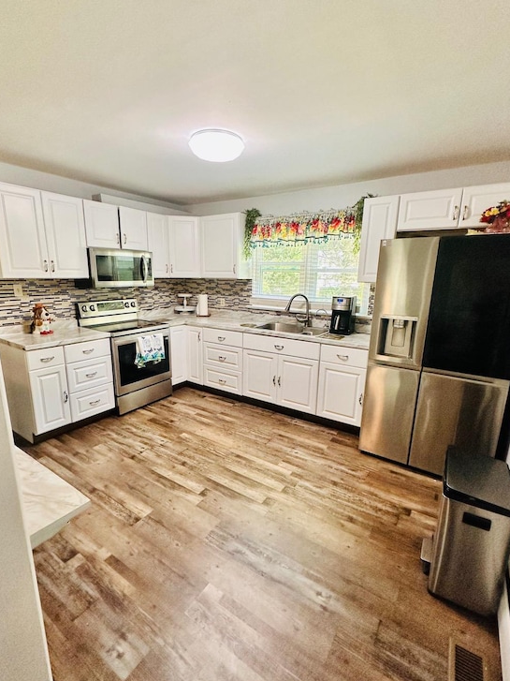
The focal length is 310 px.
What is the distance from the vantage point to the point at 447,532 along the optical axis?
1.44 metres

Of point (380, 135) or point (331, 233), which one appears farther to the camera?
point (331, 233)

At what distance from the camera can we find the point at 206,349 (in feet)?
12.5

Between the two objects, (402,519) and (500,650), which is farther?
(402,519)

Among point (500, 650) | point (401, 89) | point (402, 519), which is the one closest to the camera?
point (500, 650)

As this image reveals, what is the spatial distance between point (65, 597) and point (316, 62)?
106 inches

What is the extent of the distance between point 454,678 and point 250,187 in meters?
3.85

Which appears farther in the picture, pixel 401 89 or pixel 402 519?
pixel 402 519

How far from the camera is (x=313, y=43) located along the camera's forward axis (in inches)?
50.8

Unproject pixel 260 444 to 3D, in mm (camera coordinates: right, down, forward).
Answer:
(47, 935, 2759)

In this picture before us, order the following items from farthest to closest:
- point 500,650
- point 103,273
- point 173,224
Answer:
point 173,224
point 103,273
point 500,650

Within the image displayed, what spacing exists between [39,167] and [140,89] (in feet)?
6.26

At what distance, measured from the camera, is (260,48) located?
1.31m

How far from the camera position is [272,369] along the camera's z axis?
3.33 metres

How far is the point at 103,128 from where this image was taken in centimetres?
202

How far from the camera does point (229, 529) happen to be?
183 centimetres

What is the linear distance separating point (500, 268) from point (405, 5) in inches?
60.8

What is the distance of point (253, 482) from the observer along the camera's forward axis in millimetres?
2249

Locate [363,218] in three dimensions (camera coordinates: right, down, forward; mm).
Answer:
(969, -1086, 2825)

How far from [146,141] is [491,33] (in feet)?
6.47

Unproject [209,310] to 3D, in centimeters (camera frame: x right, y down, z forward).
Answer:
(-66, -42, 441)

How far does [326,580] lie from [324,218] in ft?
10.3

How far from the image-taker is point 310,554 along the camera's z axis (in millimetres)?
1690
